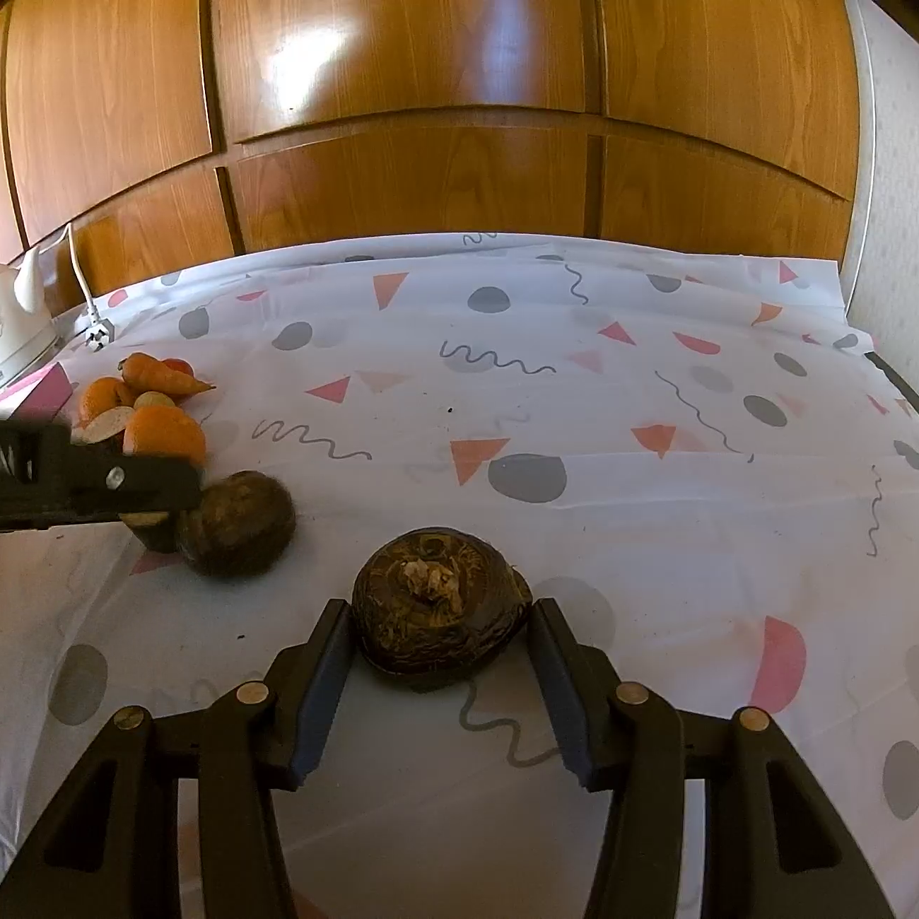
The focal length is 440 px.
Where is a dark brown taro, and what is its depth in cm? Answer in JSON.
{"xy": [440, 609], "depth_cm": 10.0}
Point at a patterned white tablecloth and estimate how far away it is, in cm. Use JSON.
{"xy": [592, 439], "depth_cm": 18.0}
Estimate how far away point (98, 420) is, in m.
0.174
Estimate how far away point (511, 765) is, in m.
0.089
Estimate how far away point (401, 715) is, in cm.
10.1
